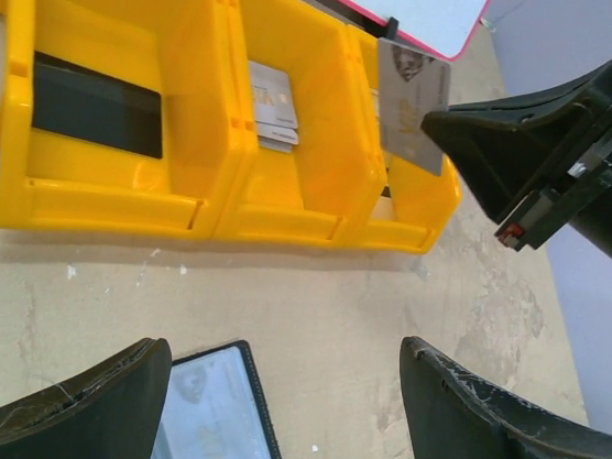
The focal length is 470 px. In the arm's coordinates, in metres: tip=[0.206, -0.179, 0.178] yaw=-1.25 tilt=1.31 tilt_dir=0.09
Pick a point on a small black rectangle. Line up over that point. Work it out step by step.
Small black rectangle: pixel (95, 109)
Where the gripper would land: (103, 400)
Error right in the picture ≈ -0.038 m
Error up in the picture ≈ 0.178 m
Picture right, in the arm's axes = (cos(yaw), sin(yaw)) = (cos(-1.25), sin(-1.25)) = (0.315, -0.949)
Picture up, in the arm's axes = (-sin(yaw), cos(yaw)) = (0.949, 0.315)
Move = error right × picture right + error up × picture up = -0.038 × (0.315, -0.949) + 0.178 × (0.949, 0.315) = (0.157, 0.092) m
New position = tip + move = (0.206, -0.179) + (0.157, 0.092) = (0.363, -0.087) m
Length of the move = √(0.157² + 0.092²) = 0.182 m
Lined up to begin with (within 0.02 m)? 0.182 ≥ 0.02, so no
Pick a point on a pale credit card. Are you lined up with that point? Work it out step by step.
Pale credit card: pixel (412, 72)
Where the gripper would land: (103, 400)
Error right in the picture ≈ 0.097 m
Error up in the picture ≈ 0.181 m
Picture right, in the arm's axes = (cos(yaw), sin(yaw)) = (cos(-1.25), sin(-1.25)) = (0.315, -0.949)
Picture up, in the arm's axes = (-sin(yaw), cos(yaw)) = (0.949, 0.315)
Move = error right × picture right + error up × picture up = 0.097 × (0.315, -0.949) + 0.181 × (0.949, 0.315) = (0.202, -0.035) m
New position = tip + move = (0.206, -0.179) + (0.202, -0.035) = (0.408, -0.214) m
Length of the move = √(0.202² + (-0.035)²) = 0.205 m
Lined up (within 0.02 m)? 0.205 ≥ 0.02, so no
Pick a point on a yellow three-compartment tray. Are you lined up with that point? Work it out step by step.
Yellow three-compartment tray: pixel (227, 189)
Where the gripper would land: (103, 400)
Error right in the picture ≈ 0.034 m
Error up in the picture ≈ 0.121 m
Picture right, in the arm's axes = (cos(yaw), sin(yaw)) = (cos(-1.25), sin(-1.25)) = (0.315, -0.949)
Picture up, in the arm's axes = (-sin(yaw), cos(yaw)) = (0.949, 0.315)
Move = error right × picture right + error up × picture up = 0.034 × (0.315, -0.949) + 0.121 × (0.949, 0.315) = (0.126, 0.006) m
New position = tip + move = (0.206, -0.179) + (0.126, 0.006) = (0.332, -0.173) m
Length of the move = √(0.126² + 0.006²) = 0.126 m
Lined up (within 0.02 m)? 0.126 ≥ 0.02, so no
